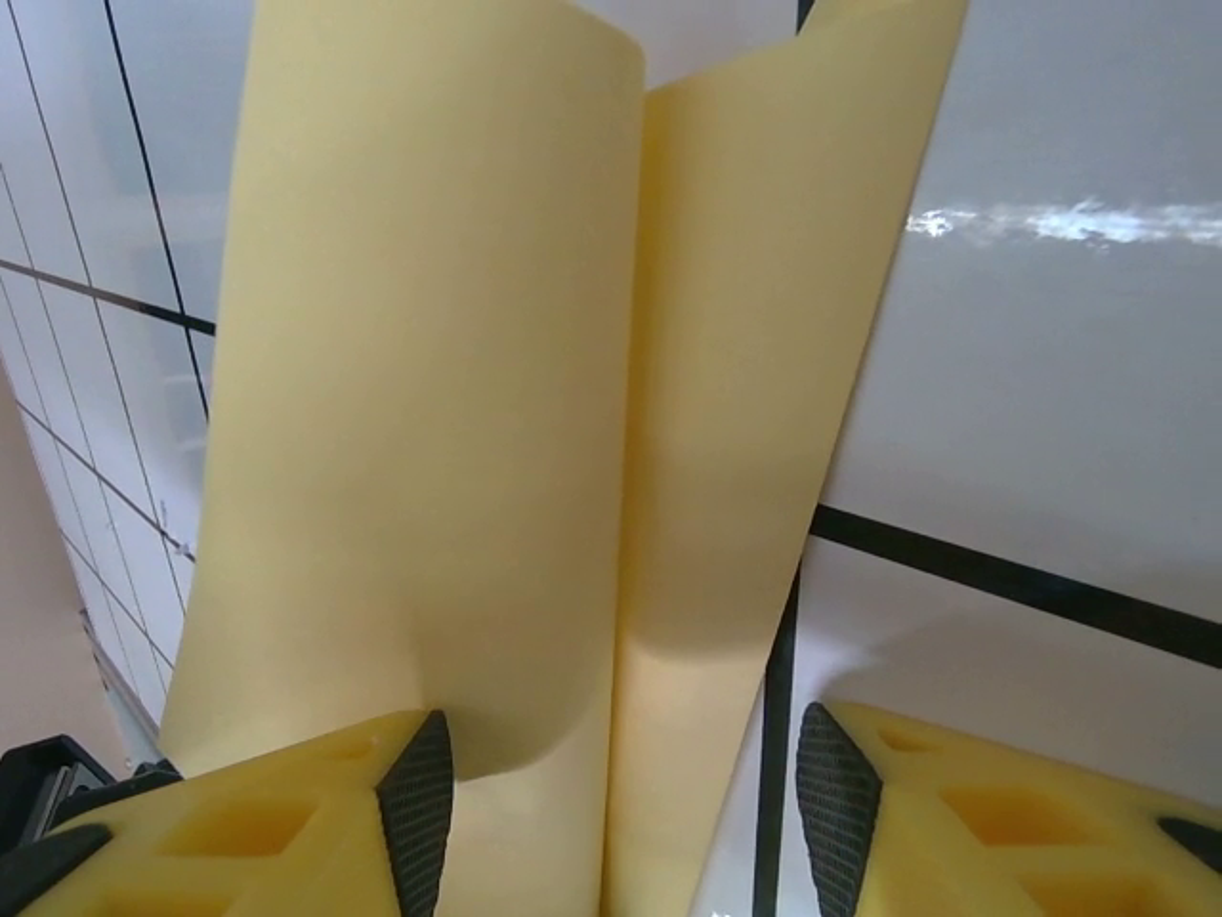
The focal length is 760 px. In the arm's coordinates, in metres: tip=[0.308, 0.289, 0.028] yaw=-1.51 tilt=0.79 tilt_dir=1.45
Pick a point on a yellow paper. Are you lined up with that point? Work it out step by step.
Yellow paper: at (409, 545)
Spot straight below the gripper: (708, 687)
Error right in the image ~ -0.025 m
Error up in the image ~ 0.025 m
Image right, in the arm's axes = (cos(yaw), sin(yaw)) = (cos(-1.51), sin(-1.51)) = (0.061, -0.998)
Image up, in the arm's axes = (-sin(yaw), cos(yaw)) = (0.998, 0.061)
Move = error right * image right + error up * image up = -0.025 * (0.061, -0.998) + 0.025 * (0.998, 0.061) = (0.023, 0.026) m
Goal = tip + move = (0.308, 0.289) + (0.023, 0.026) = (0.331, 0.315) m
Distance to move = sqrt(0.023**2 + 0.026**2) = 0.035 m
Lined up (within 0.02 m)? 0.035 >= 0.02, so no
